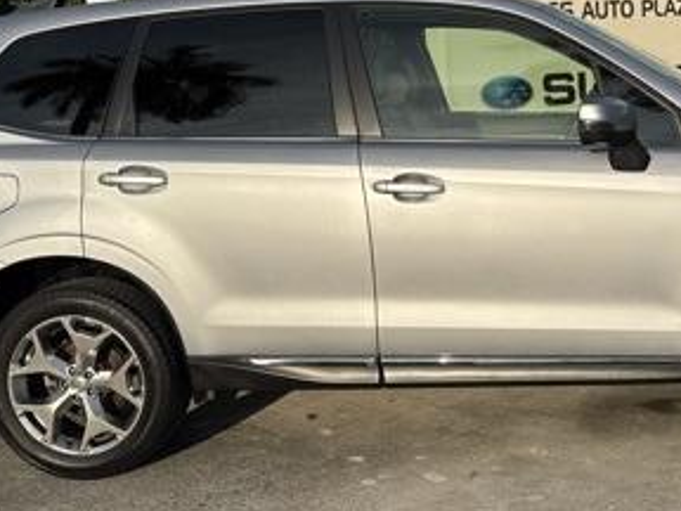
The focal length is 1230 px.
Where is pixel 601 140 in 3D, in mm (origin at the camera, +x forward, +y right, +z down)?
(4050, 875, -383)

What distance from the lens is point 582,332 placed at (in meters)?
4.22

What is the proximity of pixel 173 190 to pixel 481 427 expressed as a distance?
5.16 ft

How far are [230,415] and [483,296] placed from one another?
1.56 m

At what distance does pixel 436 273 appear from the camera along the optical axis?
4.27m

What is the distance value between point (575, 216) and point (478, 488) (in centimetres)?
102

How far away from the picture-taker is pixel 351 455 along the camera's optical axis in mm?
4768

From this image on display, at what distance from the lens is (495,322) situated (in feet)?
14.0

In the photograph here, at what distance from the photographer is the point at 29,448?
15.4ft

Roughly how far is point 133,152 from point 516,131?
1.38 metres

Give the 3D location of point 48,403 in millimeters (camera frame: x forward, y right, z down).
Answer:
(4643, -1049, 530)

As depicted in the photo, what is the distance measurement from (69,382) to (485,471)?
1.54 meters

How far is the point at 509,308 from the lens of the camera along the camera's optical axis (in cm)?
425

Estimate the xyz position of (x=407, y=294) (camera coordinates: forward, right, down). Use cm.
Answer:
(431, 24, 14)

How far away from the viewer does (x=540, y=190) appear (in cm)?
417

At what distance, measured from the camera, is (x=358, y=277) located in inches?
170

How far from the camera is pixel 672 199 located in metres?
4.11

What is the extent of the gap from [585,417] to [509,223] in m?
1.16
